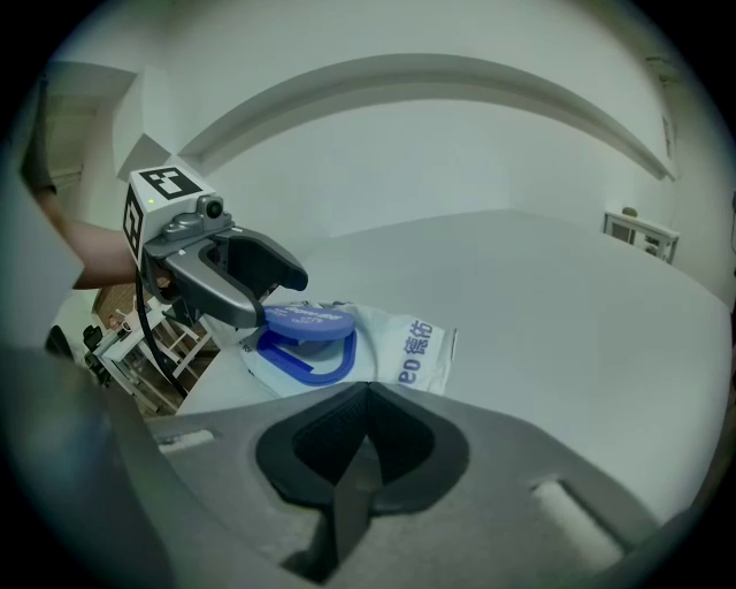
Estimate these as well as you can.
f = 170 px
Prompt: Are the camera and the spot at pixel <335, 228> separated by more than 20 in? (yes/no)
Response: yes

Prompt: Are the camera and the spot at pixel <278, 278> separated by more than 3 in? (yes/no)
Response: yes

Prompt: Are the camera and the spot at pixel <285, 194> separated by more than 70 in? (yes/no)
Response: no

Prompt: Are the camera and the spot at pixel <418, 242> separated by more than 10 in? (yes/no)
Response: yes

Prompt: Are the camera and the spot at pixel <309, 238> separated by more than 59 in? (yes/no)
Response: no

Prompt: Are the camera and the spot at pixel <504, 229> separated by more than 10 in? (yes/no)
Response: yes

